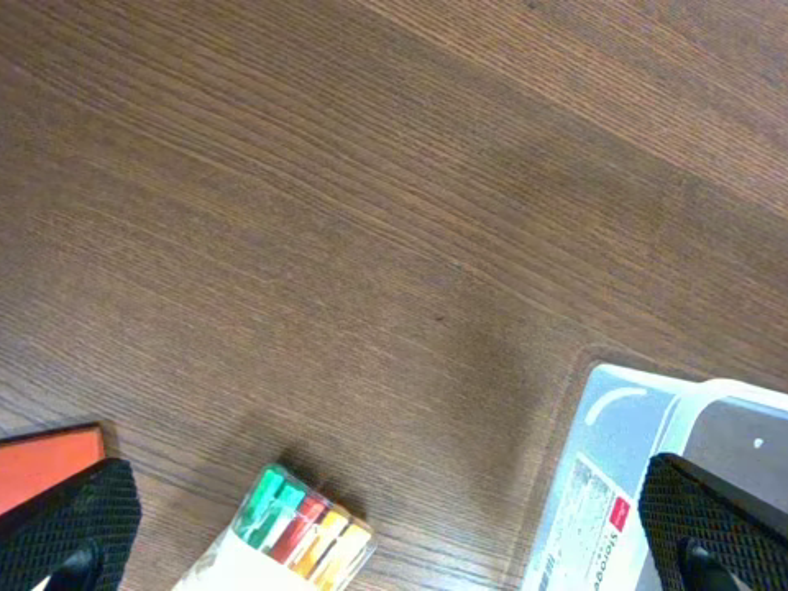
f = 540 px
Counting only the direction the gripper points, the white label located at x=591, y=544 is ahead of the jaw tips by 9.0 cm.
The TCP, moving up or down in the tool frame to center on the white label located at x=591, y=544, needs to go 12.7 cm down.
Horizontally, the white label located at x=591, y=544 is offset from the gripper to the right.
